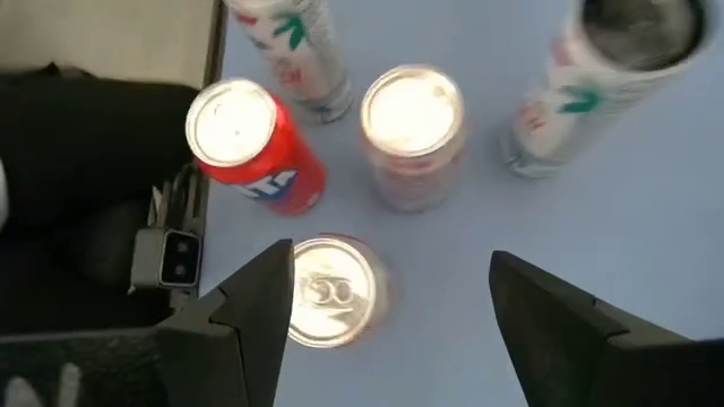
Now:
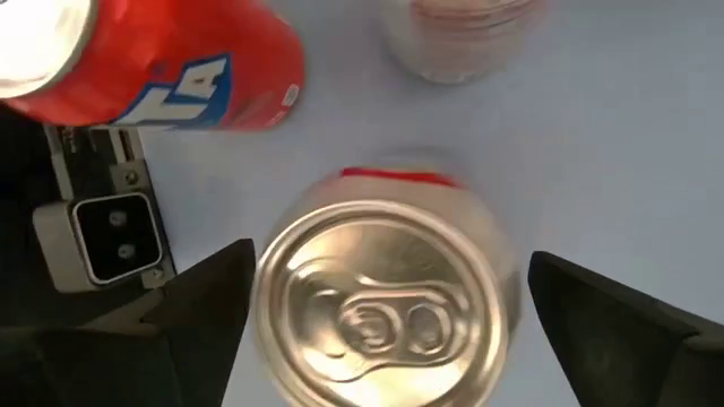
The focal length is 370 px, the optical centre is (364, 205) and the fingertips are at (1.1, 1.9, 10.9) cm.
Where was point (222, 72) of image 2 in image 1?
[291, 177]
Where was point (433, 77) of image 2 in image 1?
[394, 204]
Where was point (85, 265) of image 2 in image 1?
[159, 268]
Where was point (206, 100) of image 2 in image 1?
[280, 187]
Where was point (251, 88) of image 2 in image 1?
[298, 188]
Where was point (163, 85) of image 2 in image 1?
[271, 175]
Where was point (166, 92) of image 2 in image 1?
[270, 178]
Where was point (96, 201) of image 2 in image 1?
[177, 233]
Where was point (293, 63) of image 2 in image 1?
[319, 182]
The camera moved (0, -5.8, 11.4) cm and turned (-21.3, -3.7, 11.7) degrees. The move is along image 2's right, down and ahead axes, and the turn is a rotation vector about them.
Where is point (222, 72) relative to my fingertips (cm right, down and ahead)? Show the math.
In image 1: (291, 177)
Lens distortion: small
Corrected for the turn = (291, 177) rotated by (21.3, 3.7, -11.7) degrees = (290, 45)
Disparity in x = 290 − 222 = 68 px
Pixels from centre = 290 − 364 = -74 px
Depth = (focal length × move right − pixels from centre × move ahead) ÷ disparity = (370 × 0 − (-74) × 11.4) ÷ 68 = (0 − (-843.6)) ÷ 68 = 843.6 ÷ 68 = 12.4 cm
Right of the camera = (x − centre x) × depth ÷ focal length = (222 − 364) × 12.4 ÷ 370 = -4.8 cm
Down from the camera = (y − centre y) × depth ÷ focal length = (72 − 205) × 12.4 ÷ 370 = -4.5 cm
Offset = (right, down, depth) − fingertips = (-4.8, -4.5, 12.4) − (1.1, 1.9, 10.9) = (-5.9, -6.4, 1.5) cm
Between the fingers? no
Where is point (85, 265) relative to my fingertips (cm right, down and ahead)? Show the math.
In image 1: (159, 268)
Lens distortion: small
Corrected for the turn = (159, 268) rotated by (21.3, 3.7, -11.7) degrees = (194, 167)
Disparity in x = 194 − 85 = 109 px
Pixels from centre = 194 − 364 = -170 px
Depth = (focal length × move right − pixels from centre × move ahead) ÷ disparity = (370 × 0 − (-170) × 11.4) ÷ 109 = (0 − (-1938)) ÷ 109 = 1938 ÷ 109 = 17.8 cm
Right of the camera ≈ -13.6 cm
Down from the camera ≈ 2.9 cm
Offset = (right, down, depth) − fingertips = (-13.6, 2.9, 17.8) − (1.1, 1.9, 10.9) = (-14.7, 1.0, 6.9) cm
Between the fingers? no
